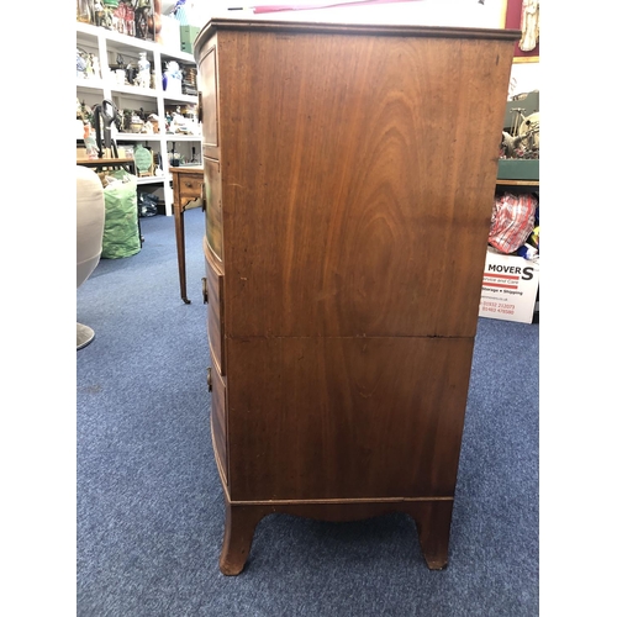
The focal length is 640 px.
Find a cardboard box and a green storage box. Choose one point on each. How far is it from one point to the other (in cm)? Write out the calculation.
Cardboard box: at (509, 288), depth: about 335.3 cm
Green storage box: at (518, 169), depth: about 325.9 cm
Offset across the image: about 59.6 cm
Depth offset = 335.3 - 325.9 = 9.4 cm
Distance = sqrt(offset across the image^2 + depth offset^2) = sqrt(59.6^2 + 9.4^2) = 60.3 cm
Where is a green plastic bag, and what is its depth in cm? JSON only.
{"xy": [121, 219], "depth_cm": 421.0}
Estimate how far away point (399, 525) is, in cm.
209.8
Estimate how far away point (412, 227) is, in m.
1.741
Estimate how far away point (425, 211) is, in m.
1.733
